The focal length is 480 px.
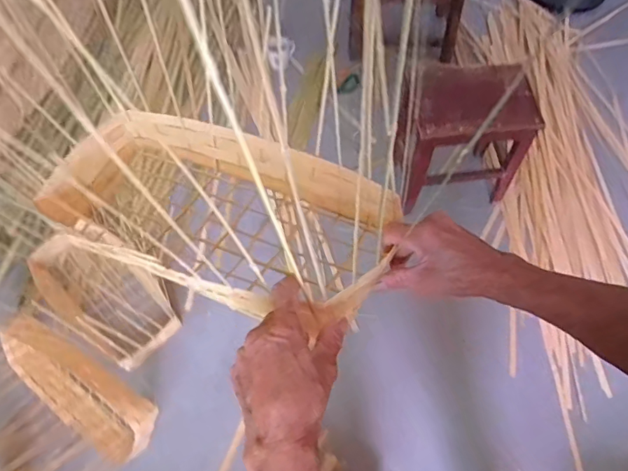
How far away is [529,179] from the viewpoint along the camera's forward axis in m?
1.504

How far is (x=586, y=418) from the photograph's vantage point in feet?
3.857

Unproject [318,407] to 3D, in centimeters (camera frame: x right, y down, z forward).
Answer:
(0.4, 13.1, 36.0)

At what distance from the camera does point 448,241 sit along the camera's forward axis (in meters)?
0.465

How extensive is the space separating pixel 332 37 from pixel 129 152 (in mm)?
1128

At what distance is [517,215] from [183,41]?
1.395 m

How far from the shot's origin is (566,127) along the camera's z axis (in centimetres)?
160.5

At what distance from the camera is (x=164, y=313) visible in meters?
1.275

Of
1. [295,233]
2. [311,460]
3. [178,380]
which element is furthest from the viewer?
[178,380]

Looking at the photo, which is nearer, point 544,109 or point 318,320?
point 318,320

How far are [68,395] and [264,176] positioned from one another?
95.9 cm

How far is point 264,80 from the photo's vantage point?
5.959 feet

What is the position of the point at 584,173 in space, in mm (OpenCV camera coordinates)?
(873, -196, 1524)

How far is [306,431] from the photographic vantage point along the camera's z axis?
350mm

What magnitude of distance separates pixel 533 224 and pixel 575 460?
666 mm

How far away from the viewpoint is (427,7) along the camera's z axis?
69.10 inches

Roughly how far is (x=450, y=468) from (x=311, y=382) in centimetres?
95.7

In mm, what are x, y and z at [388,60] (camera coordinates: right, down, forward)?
(250, -577, 1622)

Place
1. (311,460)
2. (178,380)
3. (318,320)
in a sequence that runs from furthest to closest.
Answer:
(178,380) → (318,320) → (311,460)

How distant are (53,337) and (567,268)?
138.1cm

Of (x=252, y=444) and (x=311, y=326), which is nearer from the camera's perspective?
(x=252, y=444)

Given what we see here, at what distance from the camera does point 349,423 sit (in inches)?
47.08

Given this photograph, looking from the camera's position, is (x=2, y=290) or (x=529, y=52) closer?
(x=2, y=290)
